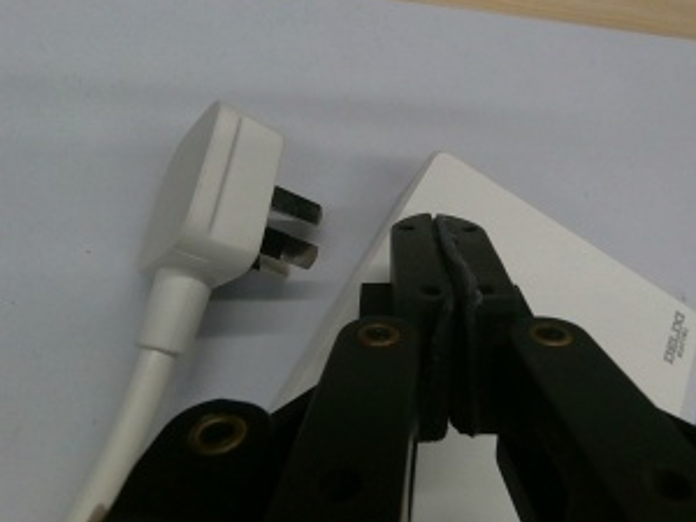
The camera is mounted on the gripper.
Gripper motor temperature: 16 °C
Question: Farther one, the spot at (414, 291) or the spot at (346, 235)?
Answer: The spot at (346, 235).

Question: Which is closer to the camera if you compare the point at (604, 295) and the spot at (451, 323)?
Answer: The spot at (451, 323).

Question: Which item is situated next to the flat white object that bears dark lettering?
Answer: A white electrical plug is situated next to the flat white object.

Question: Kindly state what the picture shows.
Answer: The picture shows a black gripper in front of a flat white object, with a white corded plug lying beside it on a pale surface.

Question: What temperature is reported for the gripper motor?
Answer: The reported gripper motor temperature is 16 °C.

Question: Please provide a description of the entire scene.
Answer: A white electrical plug with metal prongs and a thick white cable lies on a pale surface. To its right is a flat white object with dark lettering near one edge, partly hidden by the closed black jaws of a gripper. A strip of light wood-coloured surface is visible at the top right.

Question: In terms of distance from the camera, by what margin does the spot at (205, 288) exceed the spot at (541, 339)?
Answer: About 3.8cm.

